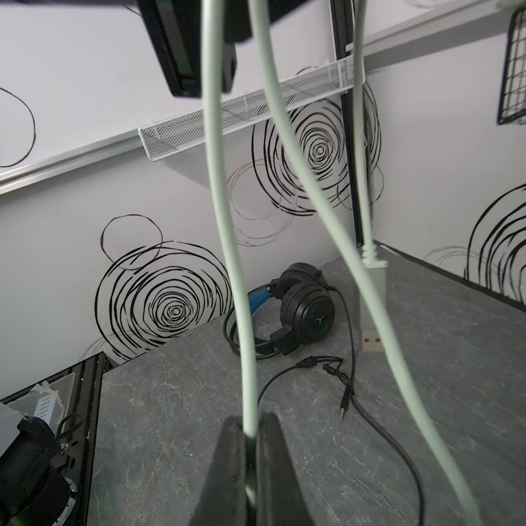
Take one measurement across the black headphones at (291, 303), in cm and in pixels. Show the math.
Real span: about 14.3 cm
Edges: (287, 268), (298, 347)
Apparent span = sqrt((298 - 287)^2 + (347 - 268)^2) = 80 px
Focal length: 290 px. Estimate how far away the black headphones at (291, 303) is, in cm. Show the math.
Depth = focal length * real span / apparent span = 290 * 14.3 / 80 = 51.8 cm
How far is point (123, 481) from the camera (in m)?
0.415
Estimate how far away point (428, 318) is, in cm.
50.9
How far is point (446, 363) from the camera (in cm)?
43.3
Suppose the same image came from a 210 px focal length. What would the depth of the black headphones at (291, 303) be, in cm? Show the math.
Depth = focal length * real span / apparent span = 210 * 14.3 / 80 = 37.5 cm
